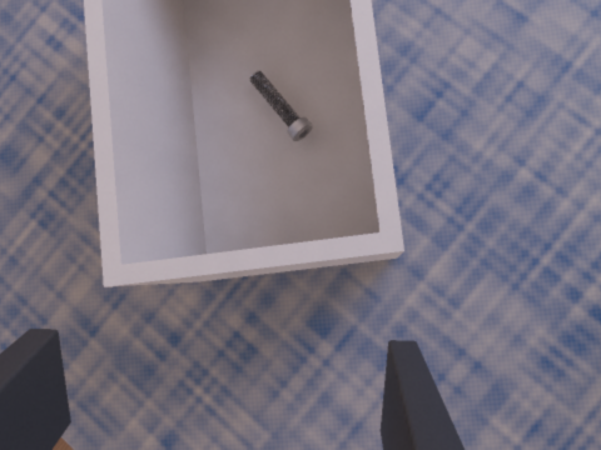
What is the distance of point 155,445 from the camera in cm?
19.6

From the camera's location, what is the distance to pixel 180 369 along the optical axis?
0.197 metres

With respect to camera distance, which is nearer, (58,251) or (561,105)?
(561,105)

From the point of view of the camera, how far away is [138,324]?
0.202m

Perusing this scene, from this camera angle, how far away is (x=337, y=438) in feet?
0.609

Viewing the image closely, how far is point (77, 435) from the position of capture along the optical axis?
202 mm

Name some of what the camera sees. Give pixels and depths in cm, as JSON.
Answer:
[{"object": "bin", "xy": [231, 146], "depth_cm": 19.9}, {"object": "bolt", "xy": [282, 106], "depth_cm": 18.9}]

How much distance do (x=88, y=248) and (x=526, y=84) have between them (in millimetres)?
182

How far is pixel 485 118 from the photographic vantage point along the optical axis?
18.7 cm

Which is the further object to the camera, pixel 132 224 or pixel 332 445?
pixel 332 445

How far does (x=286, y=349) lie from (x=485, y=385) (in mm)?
73

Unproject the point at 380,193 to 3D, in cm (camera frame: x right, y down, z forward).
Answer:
(2.0, -0.8, 12.4)

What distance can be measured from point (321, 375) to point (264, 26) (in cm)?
13.7

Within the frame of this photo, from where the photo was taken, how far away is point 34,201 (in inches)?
8.42

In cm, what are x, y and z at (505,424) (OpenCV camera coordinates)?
(7.3, 7.1, 17.7)

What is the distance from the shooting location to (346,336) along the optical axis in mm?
188
